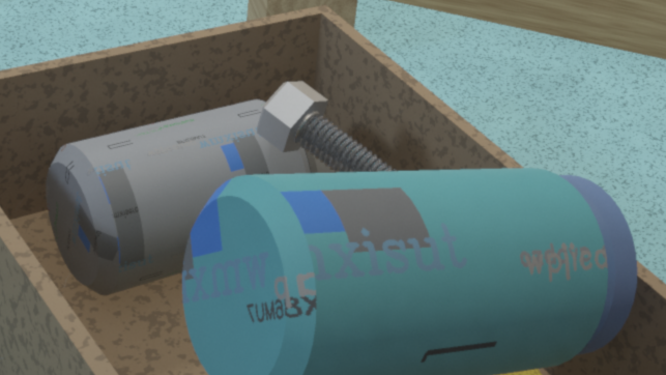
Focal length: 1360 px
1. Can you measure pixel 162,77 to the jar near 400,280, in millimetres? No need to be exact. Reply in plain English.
A string stretched from pixel 162,77 to the jar near 400,280 would measure 233 millimetres.
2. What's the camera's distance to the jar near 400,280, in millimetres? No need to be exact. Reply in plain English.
Relative to the camera, the jar near 400,280 sits at a depth of 402 millimetres.
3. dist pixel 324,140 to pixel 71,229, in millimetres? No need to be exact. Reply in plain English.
The direct distance between pixel 324,140 and pixel 71,229 works out to 108 millimetres.
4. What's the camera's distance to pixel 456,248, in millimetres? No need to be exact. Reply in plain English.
Pixel 456,248 has a depth from the camera of 417 millimetres.
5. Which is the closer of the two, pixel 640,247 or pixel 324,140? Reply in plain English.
Of pixel 324,140 and pixel 640,247, the one nearer the lens is pixel 324,140.
